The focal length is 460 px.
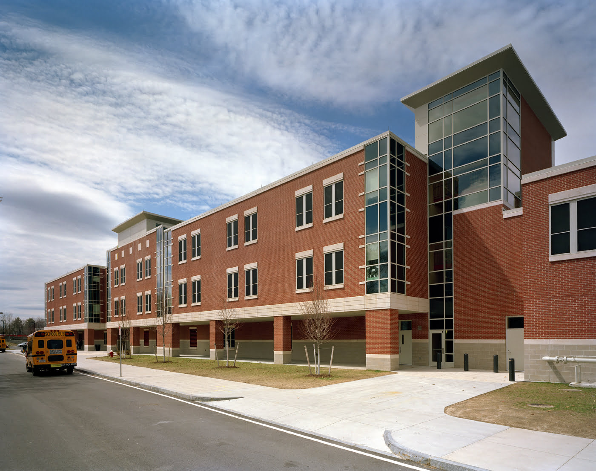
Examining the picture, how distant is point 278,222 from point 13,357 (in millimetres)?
42155

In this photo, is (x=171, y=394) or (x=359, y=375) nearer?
(x=171, y=394)

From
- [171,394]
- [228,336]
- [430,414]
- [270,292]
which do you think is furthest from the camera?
[228,336]

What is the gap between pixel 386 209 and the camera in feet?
83.8

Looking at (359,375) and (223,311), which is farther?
(223,311)

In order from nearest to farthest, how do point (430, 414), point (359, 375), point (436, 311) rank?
point (430, 414), point (359, 375), point (436, 311)

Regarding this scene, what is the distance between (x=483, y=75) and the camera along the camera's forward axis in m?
27.4

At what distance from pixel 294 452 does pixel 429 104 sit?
26030 millimetres

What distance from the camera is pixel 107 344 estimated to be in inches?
2591

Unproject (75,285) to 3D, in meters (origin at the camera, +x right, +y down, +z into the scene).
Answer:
(-38.41, 8.62, 79.62)

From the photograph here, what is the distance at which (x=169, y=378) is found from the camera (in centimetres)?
2398

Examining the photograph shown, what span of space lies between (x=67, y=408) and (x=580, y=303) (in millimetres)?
18695

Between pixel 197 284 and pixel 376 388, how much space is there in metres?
29.5

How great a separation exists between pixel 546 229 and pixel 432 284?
394 inches

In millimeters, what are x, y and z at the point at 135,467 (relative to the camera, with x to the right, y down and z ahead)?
(-2898, 4139, 8211)

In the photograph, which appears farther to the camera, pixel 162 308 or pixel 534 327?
pixel 162 308

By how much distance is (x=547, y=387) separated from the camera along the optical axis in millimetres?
16609

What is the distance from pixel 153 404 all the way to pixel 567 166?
1796 centimetres

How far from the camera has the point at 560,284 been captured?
18.1 m

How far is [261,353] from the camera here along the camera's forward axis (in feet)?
132

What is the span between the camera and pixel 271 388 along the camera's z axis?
61.3 ft

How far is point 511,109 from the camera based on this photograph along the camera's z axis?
1086 inches

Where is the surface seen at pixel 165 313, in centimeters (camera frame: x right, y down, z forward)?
(-1273, 752, 4419)
